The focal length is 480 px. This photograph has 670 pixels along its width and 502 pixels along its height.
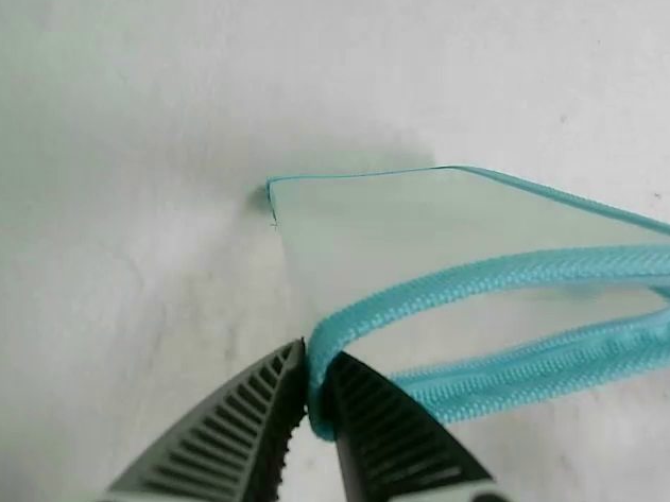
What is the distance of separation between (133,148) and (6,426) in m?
0.181

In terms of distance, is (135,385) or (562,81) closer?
(135,385)

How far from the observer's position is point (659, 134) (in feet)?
1.176

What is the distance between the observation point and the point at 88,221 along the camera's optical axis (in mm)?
298

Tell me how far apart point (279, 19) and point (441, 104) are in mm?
127

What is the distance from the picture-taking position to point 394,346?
1.017 feet

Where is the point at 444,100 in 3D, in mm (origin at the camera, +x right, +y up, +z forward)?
(77, 107, 341)

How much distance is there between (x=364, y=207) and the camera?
28.4 cm

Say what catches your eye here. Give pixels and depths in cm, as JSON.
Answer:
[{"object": "pouch", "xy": [418, 237], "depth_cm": 28.0}]

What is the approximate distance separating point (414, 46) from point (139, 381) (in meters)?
0.289

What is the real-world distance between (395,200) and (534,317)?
12.8cm

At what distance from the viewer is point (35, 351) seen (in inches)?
11.14

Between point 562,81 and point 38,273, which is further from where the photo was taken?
point 562,81

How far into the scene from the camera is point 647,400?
33.0cm

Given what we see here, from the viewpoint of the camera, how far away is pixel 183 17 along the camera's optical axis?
1.065 feet

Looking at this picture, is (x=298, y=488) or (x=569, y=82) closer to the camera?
(x=298, y=488)

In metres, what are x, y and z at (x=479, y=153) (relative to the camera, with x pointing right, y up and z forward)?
(0.102, 0.069, 0.338)

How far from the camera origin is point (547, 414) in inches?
12.54
